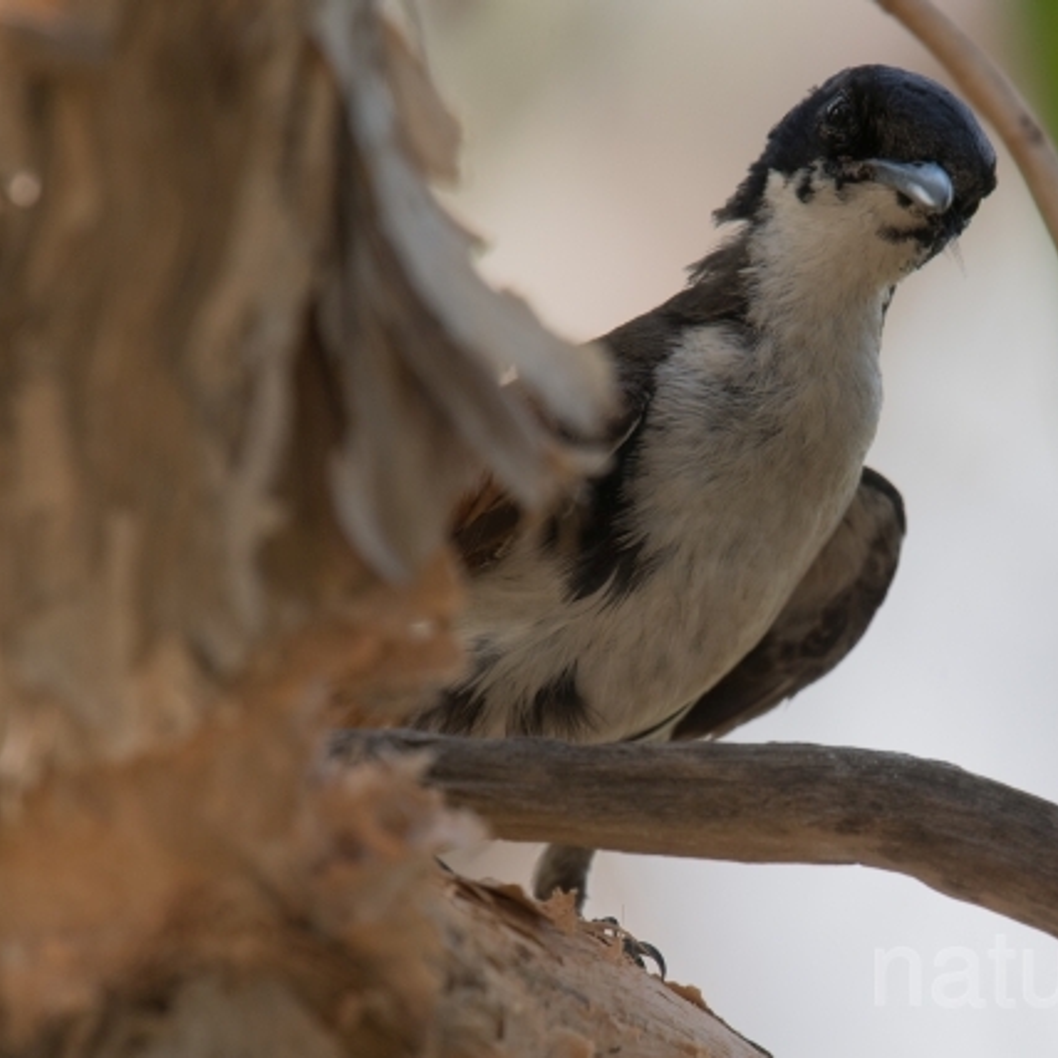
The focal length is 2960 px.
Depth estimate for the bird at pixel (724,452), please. From where the picture was taken, the bird at pixel (724,452) is about 373 mm away.
